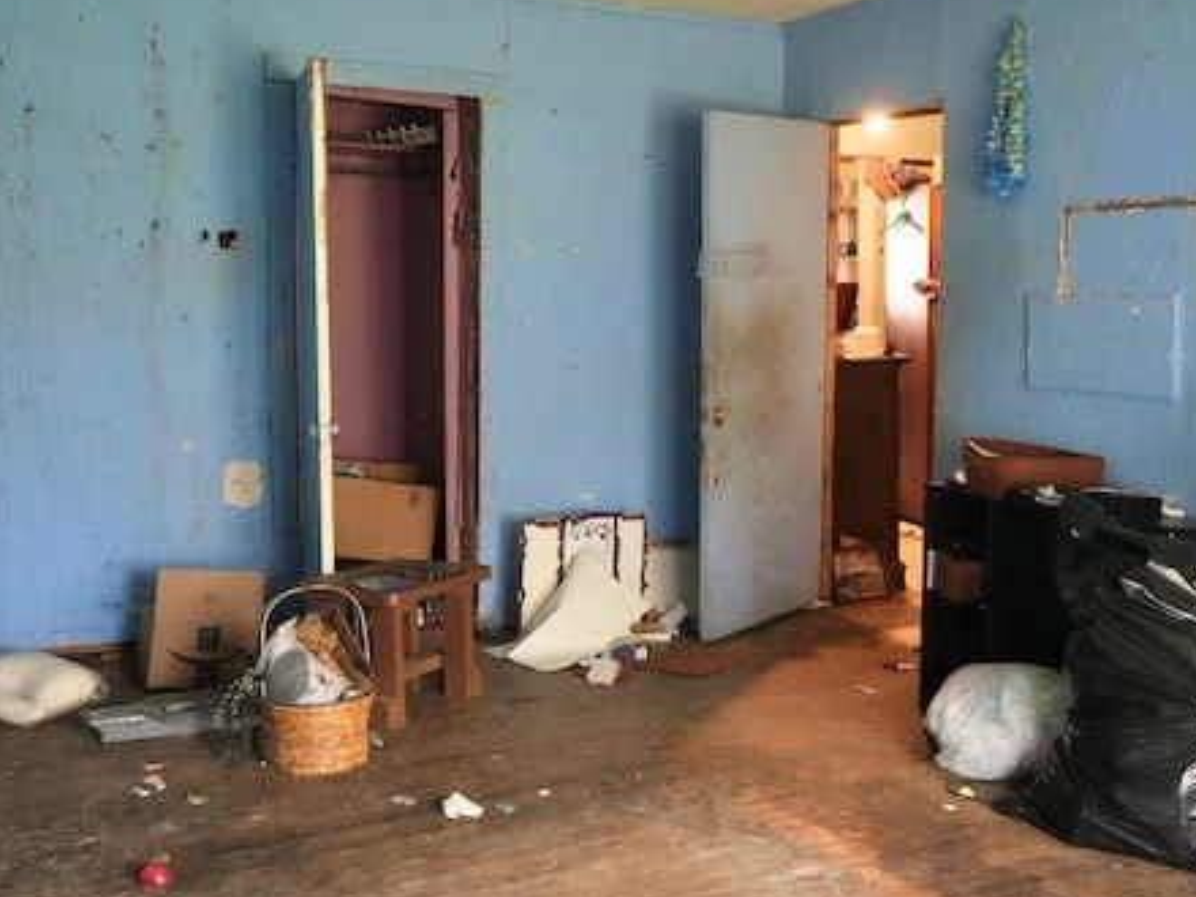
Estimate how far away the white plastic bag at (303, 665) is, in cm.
371.1
